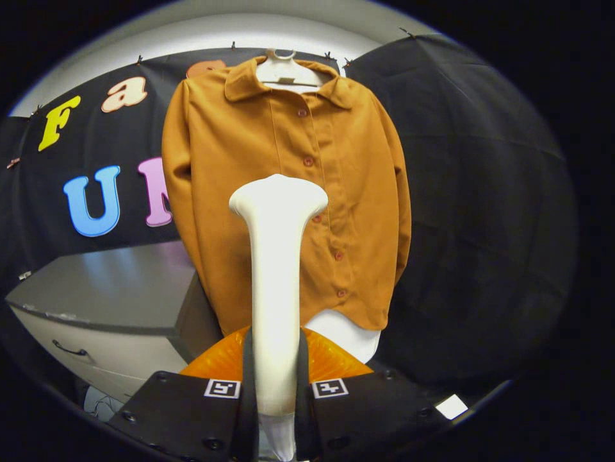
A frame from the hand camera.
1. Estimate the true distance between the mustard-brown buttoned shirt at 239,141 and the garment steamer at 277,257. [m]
0.246 metres
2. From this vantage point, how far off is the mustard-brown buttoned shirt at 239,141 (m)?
0.281 metres
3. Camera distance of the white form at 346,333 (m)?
0.425 metres
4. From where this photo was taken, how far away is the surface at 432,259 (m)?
0.674 metres
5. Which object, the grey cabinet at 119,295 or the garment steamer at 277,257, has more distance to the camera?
the grey cabinet
